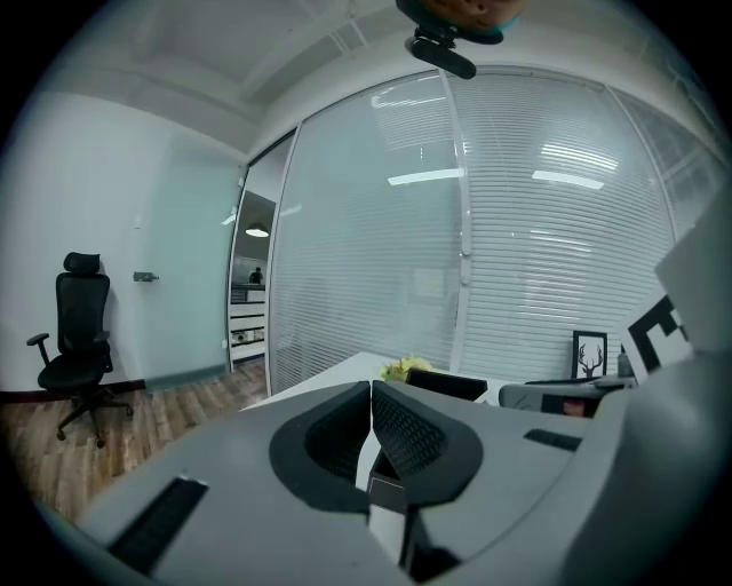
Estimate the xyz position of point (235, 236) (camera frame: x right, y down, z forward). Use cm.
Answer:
(-148.5, -65.8, 158.9)

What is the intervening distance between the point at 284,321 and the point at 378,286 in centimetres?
70.0

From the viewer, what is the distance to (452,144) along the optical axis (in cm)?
57.5

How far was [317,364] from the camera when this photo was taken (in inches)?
36.46

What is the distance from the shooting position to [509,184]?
0.495m

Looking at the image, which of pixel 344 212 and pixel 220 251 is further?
pixel 220 251

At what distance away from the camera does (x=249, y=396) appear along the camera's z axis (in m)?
1.331

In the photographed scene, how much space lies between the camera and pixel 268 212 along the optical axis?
6.717ft

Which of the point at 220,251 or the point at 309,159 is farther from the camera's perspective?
the point at 220,251

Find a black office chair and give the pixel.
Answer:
(74, 343)

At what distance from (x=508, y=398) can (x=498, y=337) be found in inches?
20.24

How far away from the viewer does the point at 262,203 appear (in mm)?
1944

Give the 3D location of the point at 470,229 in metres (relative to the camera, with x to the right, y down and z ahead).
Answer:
(0.378, -0.244, 0.562)

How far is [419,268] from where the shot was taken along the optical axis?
0.668 meters

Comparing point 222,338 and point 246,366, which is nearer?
point 222,338

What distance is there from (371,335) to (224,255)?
1852 mm

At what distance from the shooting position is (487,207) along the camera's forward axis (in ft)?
1.779

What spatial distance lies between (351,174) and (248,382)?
2.144 metres
